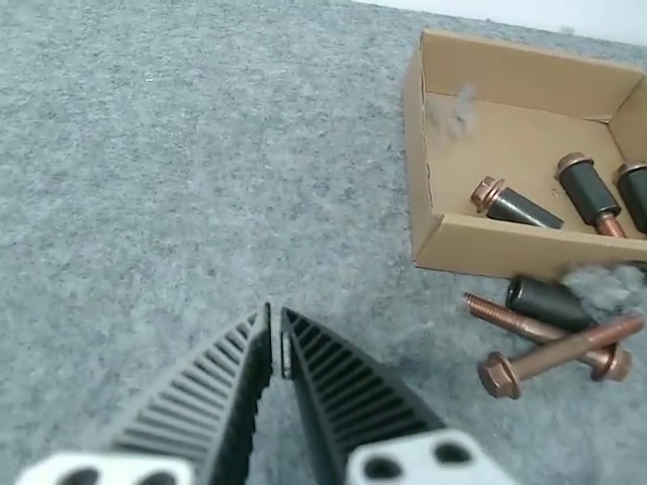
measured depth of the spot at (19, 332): 181 mm
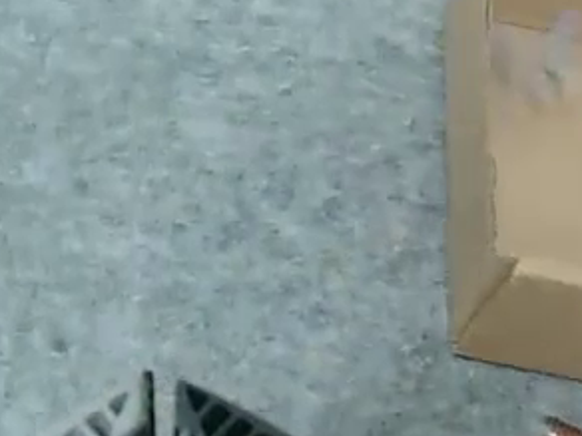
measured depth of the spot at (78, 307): 216 mm
